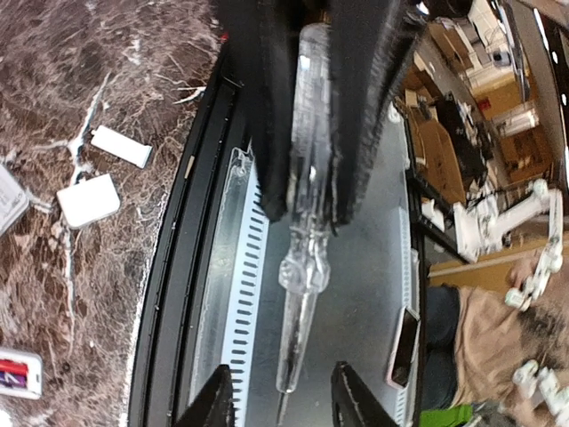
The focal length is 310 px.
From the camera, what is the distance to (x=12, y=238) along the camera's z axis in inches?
7.51

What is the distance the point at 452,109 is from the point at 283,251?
3.32 metres

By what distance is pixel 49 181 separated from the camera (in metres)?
0.22

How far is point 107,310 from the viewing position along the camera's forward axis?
232 mm

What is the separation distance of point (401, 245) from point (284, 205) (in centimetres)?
57.7

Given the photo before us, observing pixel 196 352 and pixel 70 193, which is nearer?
pixel 70 193

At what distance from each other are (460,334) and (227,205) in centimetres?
80.1

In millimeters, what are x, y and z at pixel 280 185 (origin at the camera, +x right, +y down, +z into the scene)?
(1, -6, 66)

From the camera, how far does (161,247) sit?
282 millimetres

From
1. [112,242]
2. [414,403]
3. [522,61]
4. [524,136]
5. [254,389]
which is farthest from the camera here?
[524,136]

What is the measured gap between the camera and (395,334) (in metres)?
0.50

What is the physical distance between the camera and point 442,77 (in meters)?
3.58

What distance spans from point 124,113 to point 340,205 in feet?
1.00

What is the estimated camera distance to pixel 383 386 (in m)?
0.45

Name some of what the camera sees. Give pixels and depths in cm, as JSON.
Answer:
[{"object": "screwdriver", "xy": [302, 249], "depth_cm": 7.1}]

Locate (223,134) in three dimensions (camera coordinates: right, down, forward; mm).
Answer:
(-66, -99, 368)

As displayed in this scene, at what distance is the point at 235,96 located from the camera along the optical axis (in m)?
0.40

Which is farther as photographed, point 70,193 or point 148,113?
point 148,113
